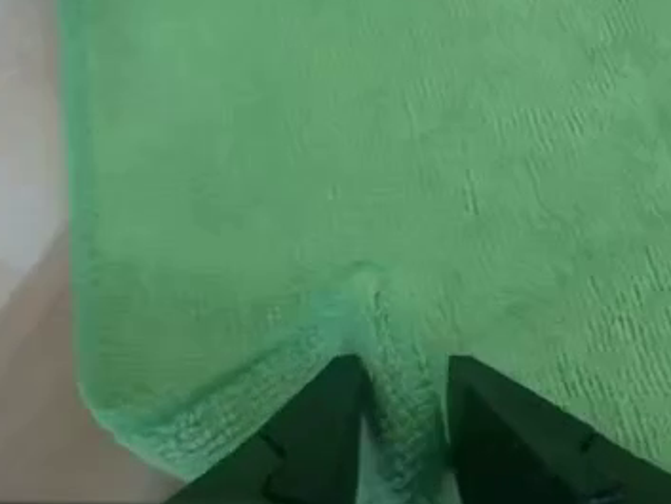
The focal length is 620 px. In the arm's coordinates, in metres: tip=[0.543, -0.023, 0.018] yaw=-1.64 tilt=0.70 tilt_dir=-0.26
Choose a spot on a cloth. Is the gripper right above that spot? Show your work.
Cloth: pixel (552, 151)
Going straight down, the gripper lands at: (379, 393)
Gap right in the image ≈ 0.044 m
Gap up in the image ≈ 0.059 m
Image right, in the arm's axes = (cos(yaw), sin(yaw)) = (cos(-1.64), sin(-1.64)) = (-0.069, -0.998)
Image up, in the arm's axes = (-sin(yaw), cos(yaw)) = (0.998, -0.069)
Move = gap right · image right + gap up · image up = 0.044 · (-0.069, -0.998) + 0.059 · (0.998, -0.069) = (0.056, -0.048) m
New position = tip + move = (0.543, -0.023) + (0.056, -0.048) = (0.599, -0.071) m
Length of the move = √(0.056² + (-0.048)²) = 0.074 m
Lined up (within 0.02 m)? 0.074 ≥ 0.02, so no
